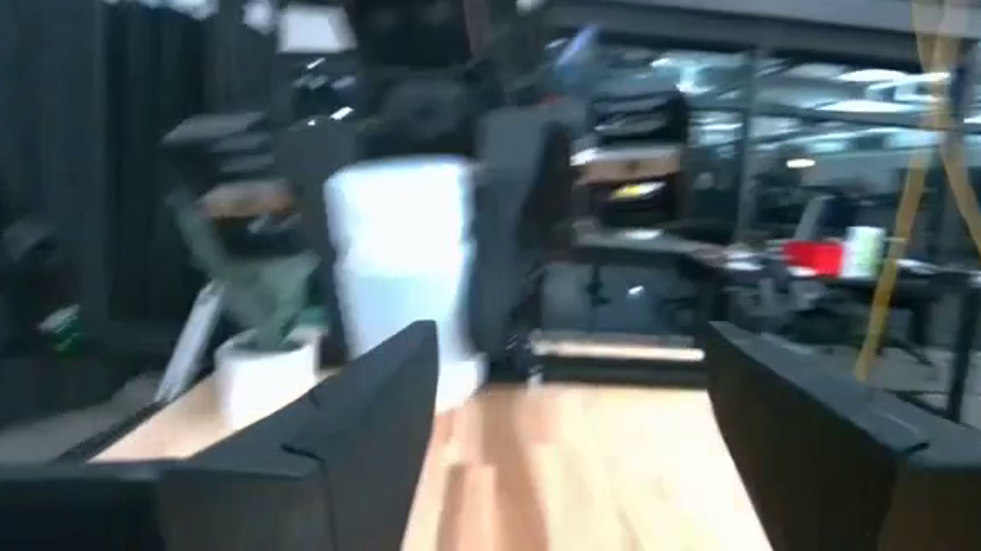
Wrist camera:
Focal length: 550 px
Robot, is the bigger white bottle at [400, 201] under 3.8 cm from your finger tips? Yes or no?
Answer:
No.
